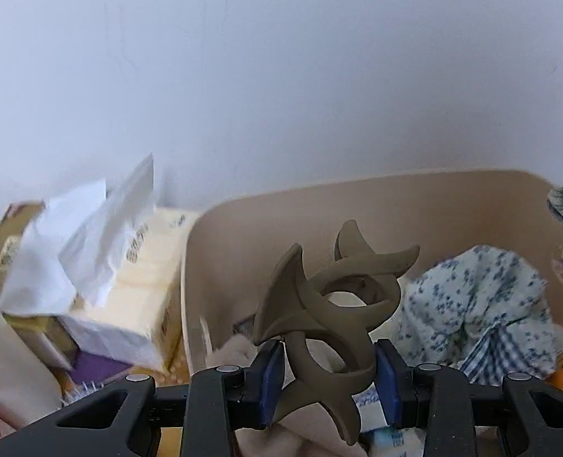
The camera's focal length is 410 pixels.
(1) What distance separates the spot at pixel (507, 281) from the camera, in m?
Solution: Around 0.237 m.
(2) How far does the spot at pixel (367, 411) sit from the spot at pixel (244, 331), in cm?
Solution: Around 11.6 cm.
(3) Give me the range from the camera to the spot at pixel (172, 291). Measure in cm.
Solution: Around 28.5 cm.
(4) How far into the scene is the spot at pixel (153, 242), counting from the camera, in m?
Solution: Around 0.303 m.
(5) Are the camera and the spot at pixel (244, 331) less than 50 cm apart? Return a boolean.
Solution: True
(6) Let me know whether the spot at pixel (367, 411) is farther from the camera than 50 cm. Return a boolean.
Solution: False
